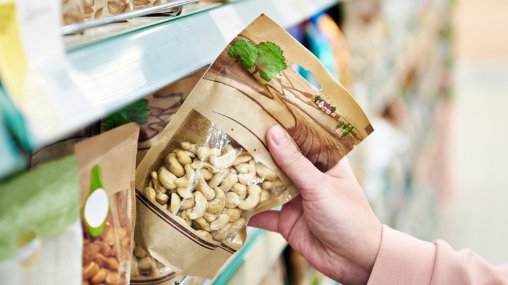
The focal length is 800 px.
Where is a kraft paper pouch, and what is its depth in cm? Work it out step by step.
Pixel: (236, 151)
Endpoints: (150, 253), (312, 56)
Size in the image = sqrt((312 - 150)**2 + (253 - 56)**2) = 255 px
Actual size ~ 24.3 cm
Distance from the camera = focal length * actual size / size in the image = 800 * 24.3 / 255 = 76.2 cm
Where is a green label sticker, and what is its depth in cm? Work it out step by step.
Pixel: (96, 203)
Endpoints: (95, 236), (97, 164)
Size in the image = sqrt((97 - 95)**2 + (236 - 164)**2) = 72 px
Actual size ~ 6.0 cm
Distance from the camera = focal length * actual size / size in the image = 800 * 6.0 / 72 = 66.7 cm
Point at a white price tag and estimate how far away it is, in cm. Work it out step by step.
Pixel: (227, 21)
Endpoints: (219, 8), (236, 36)
Size in the image = sqrt((236 - 219)**2 + (36 - 8)**2) = 33 px
Actual size ~ 3.2 cm
Distance from the camera = focal length * actual size / size in the image = 800 * 3.2 / 33 = 77.6 cm
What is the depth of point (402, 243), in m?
0.910
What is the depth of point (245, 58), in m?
0.736
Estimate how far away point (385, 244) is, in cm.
90.4
